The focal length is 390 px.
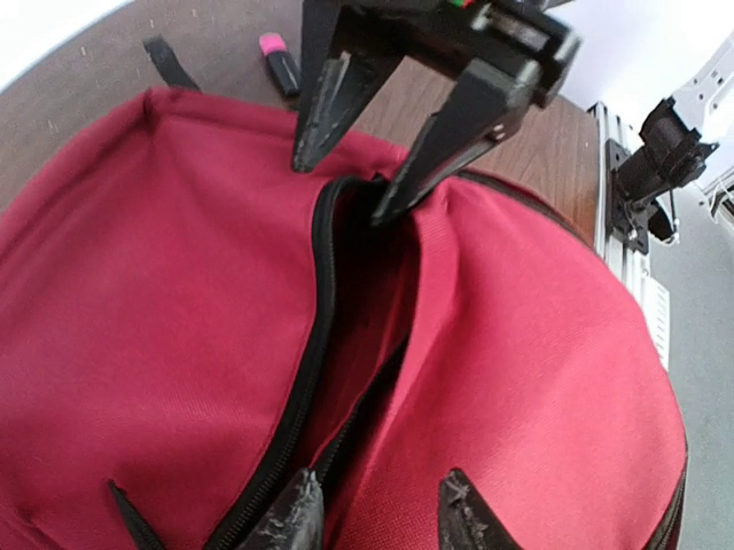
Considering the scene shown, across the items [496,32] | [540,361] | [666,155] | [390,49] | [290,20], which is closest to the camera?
[496,32]

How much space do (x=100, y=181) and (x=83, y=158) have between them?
21 mm

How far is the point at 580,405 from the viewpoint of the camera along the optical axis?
5.25 inches

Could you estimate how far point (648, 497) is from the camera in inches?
5.08

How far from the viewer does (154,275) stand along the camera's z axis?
0.172 metres

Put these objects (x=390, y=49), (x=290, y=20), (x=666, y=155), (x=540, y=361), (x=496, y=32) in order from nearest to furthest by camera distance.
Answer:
1. (x=496, y=32)
2. (x=540, y=361)
3. (x=390, y=49)
4. (x=666, y=155)
5. (x=290, y=20)

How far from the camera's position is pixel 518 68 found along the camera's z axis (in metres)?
0.100

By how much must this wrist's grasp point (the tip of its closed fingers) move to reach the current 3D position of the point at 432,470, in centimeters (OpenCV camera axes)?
(1.7, 0.7, 2.3)

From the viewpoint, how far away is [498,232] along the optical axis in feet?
0.542

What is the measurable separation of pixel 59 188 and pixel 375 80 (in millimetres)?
205

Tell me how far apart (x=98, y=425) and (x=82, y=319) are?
0.061 m

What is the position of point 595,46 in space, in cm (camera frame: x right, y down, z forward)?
(34.4, -37.8, 45.9)

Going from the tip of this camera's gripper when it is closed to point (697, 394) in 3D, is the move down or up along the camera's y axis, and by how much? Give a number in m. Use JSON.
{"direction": "down", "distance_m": 0.074}

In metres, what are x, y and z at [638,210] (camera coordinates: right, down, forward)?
(0.332, -0.097, 0.407)

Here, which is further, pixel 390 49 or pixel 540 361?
pixel 390 49

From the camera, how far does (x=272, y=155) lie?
19.8cm

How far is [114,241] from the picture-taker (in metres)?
0.183

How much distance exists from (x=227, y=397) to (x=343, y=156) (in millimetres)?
134

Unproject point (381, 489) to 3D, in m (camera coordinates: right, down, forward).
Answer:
(0.001, 0.065, 0.112)

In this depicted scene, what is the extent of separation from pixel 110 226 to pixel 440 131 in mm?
190

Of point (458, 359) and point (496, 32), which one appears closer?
point (496, 32)

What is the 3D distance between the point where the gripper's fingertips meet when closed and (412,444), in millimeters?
30

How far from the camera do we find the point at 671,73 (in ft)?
1.421

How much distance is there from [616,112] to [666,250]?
28.6 cm

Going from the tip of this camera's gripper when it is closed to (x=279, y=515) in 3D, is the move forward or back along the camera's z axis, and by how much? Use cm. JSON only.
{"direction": "back", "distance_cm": 2.5}

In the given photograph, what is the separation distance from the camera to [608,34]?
17.10 inches

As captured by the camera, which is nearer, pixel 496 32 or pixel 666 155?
pixel 496 32
